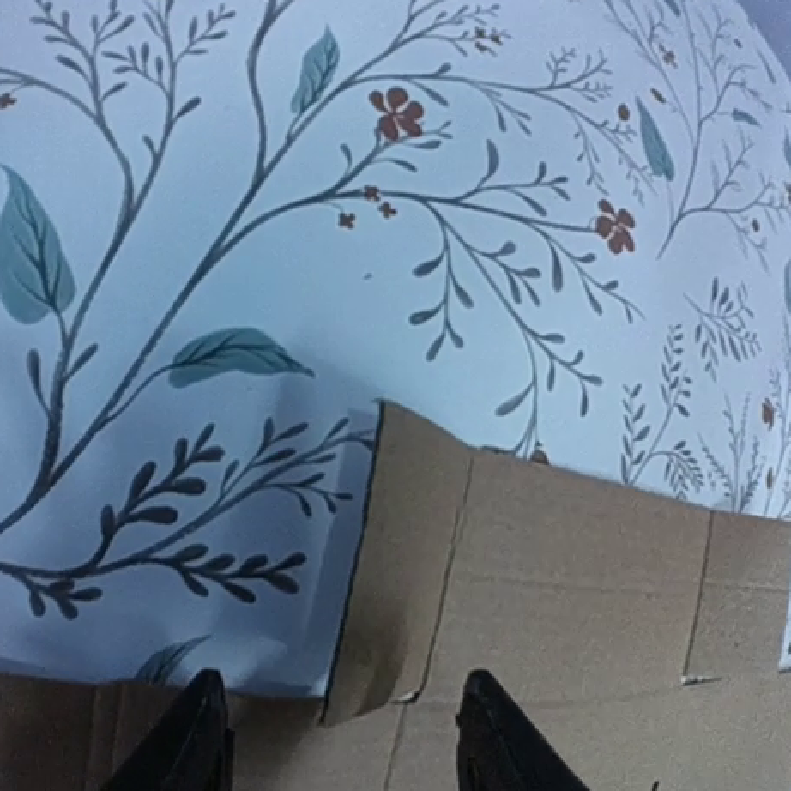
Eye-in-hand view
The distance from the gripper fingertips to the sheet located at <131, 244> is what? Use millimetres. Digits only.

92

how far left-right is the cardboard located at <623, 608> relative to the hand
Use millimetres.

right 77

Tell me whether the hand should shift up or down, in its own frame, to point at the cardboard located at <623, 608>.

down

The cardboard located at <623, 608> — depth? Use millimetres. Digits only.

142

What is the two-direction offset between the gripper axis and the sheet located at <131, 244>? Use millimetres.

left 41, up 69

